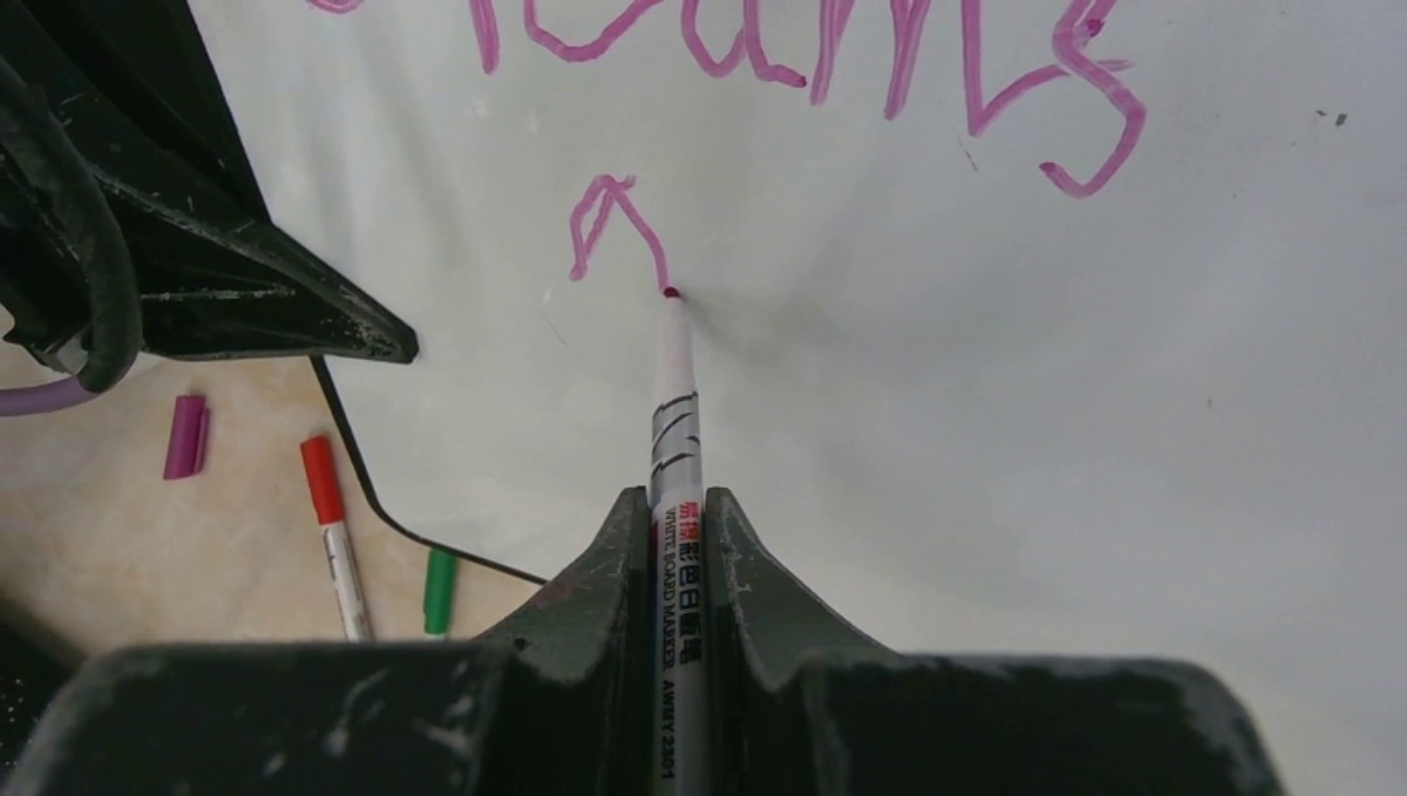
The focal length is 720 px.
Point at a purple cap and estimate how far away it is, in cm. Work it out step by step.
Position in the image: (186, 435)
Edge pixels: (182, 477), (196, 395)
Apparent span = √((196 - 182)² + (477 - 395)²) = 83 px
True span ≈ 4.0 cm
Depth = focal length · true span / apparent span = 720 · 4.0 / 83 = 34.7 cm
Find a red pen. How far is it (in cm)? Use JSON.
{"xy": [332, 533], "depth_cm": 33.8}
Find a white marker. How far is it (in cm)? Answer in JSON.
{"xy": [677, 431], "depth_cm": 14.1}
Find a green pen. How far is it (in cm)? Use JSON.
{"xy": [440, 589], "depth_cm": 33.6}
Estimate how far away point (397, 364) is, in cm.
23.0
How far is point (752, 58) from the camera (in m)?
0.129
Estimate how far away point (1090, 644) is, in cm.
24.5
